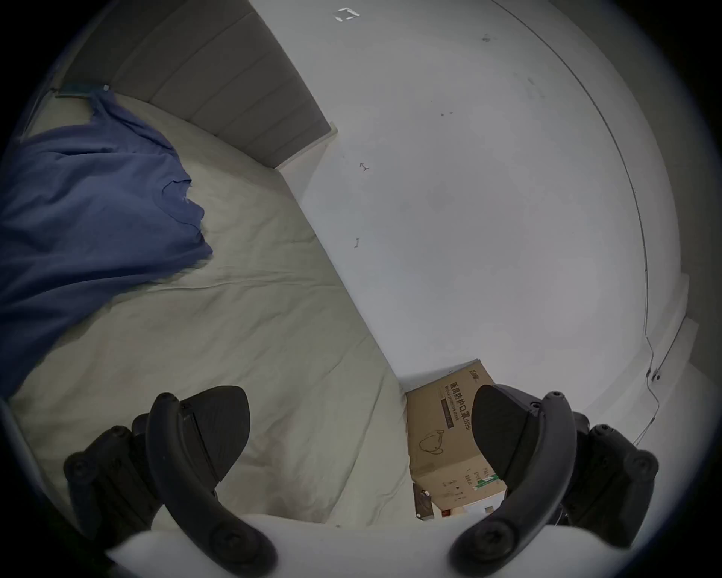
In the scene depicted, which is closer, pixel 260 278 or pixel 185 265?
pixel 185 265

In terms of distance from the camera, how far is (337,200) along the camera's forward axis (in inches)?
40.34

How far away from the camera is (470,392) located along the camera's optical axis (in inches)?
36.80

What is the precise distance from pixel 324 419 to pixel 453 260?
937mm

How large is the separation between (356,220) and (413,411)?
1055mm

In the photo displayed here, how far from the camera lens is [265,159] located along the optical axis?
2.683ft

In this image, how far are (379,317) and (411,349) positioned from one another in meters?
0.264

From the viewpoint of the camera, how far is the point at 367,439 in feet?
1.728

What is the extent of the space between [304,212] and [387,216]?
43.3 centimetres

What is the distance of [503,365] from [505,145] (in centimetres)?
132.7

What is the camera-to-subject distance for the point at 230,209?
0.454m

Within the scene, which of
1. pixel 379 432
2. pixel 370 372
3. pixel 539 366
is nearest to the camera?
pixel 379 432

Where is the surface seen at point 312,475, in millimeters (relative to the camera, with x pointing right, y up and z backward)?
(-88, -337, -286)

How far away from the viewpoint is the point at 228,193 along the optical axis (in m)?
0.472

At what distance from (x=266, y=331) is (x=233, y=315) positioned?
0.082m

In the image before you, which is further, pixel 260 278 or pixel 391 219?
pixel 391 219

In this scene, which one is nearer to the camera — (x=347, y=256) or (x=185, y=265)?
(x=185, y=265)

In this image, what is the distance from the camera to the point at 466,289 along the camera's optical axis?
1.052 meters

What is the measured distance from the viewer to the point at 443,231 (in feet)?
3.293

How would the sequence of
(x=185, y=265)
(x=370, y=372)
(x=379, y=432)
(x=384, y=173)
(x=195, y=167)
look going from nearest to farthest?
1. (x=185, y=265)
2. (x=195, y=167)
3. (x=379, y=432)
4. (x=370, y=372)
5. (x=384, y=173)

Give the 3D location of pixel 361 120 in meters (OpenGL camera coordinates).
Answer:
(0.004, 0.902, -0.910)

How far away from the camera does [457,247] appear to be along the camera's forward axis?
101.2 centimetres

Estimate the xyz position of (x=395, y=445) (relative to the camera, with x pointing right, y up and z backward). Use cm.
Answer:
(13.2, -59.6, -67.3)
